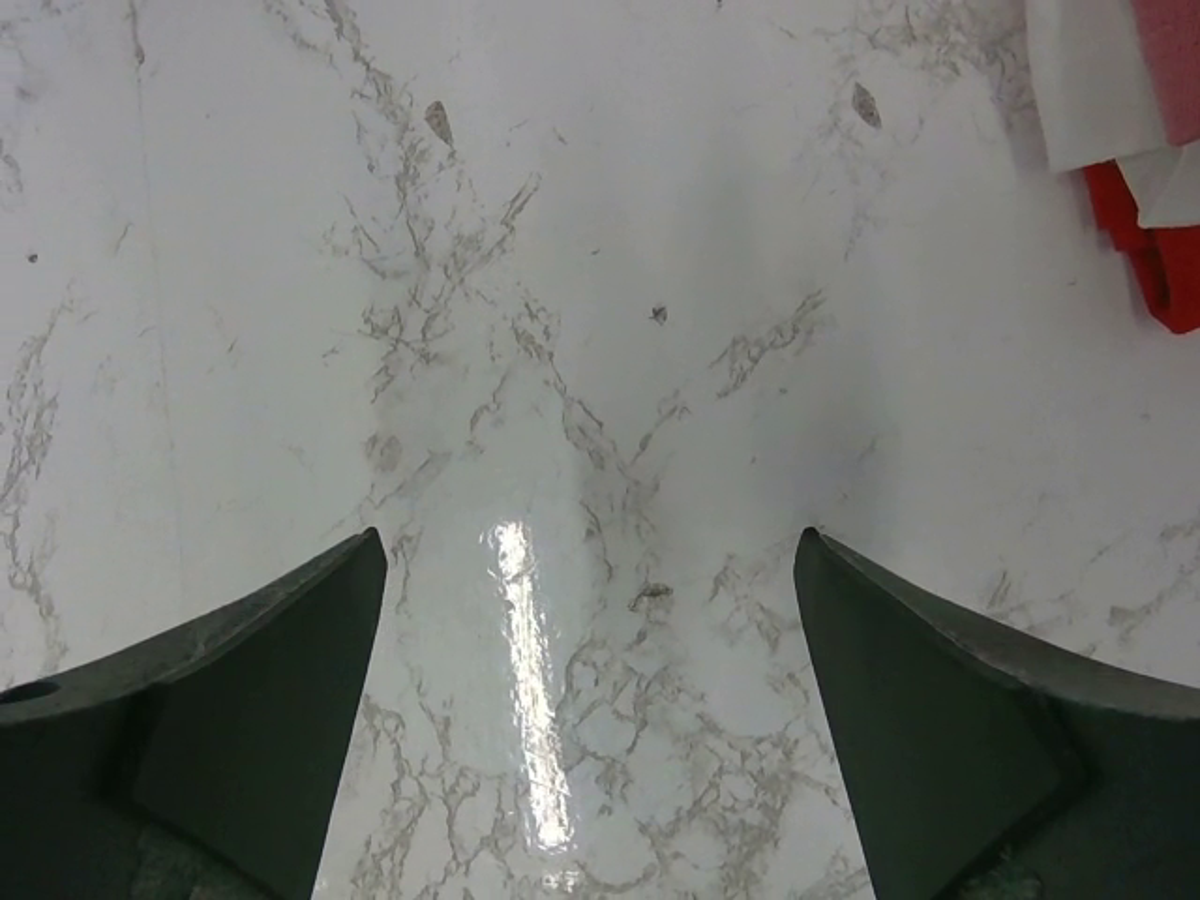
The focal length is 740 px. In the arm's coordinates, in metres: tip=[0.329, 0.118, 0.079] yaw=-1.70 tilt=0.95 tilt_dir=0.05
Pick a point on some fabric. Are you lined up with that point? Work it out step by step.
Fabric: at (1165, 38)
Spot straight below the gripper: (644, 537)
Offset right in the image ≈ 0.108 m
Offset up in the image ≈ 0.095 m
Image right, in the arm's axes = (cos(yaw), sin(yaw)) = (cos(-1.70), sin(-1.70)) = (-0.129, -0.992)
Image up, in the arm's axes = (-sin(yaw), cos(yaw)) = (0.992, -0.129)
Move = offset right × image right + offset up × image up = 0.108 × (-0.129, -0.992) + 0.095 × (0.992, -0.129) = (0.080, -0.119) m
Goal = tip + move = (0.329, 0.118) + (0.080, -0.119) = (0.409, -0.001) m
Distance to move = √(0.080² + (-0.119)²) = 0.143 m
Lined up (within 0.02 m)? 0.143 ≥ 0.02, so no
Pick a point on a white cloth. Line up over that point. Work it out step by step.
White cloth: at (1097, 104)
Spot straight below the gripper: (644, 537)
Offset right in the image ≈ 0.108 m
Offset up in the image ≈ 0.098 m
Image right, in the arm's axes = (cos(yaw), sin(yaw)) = (cos(-1.70), sin(-1.70)) = (-0.129, -0.992)
Image up, in the arm's axes = (-sin(yaw), cos(yaw)) = (0.992, -0.129)
Move = offset right × image right + offset up × image up = 0.108 × (-0.129, -0.992) + 0.098 × (0.992, -0.129) = (0.083, -0.120) m
Goal = tip + move = (0.329, 0.118) + (0.083, -0.120) = (0.412, -0.002) m
Distance to move = √(0.083² + (-0.120)²) = 0.146 m
Lined up before the move (within 0.02 m)? 0.146 ≥ 0.02, so no
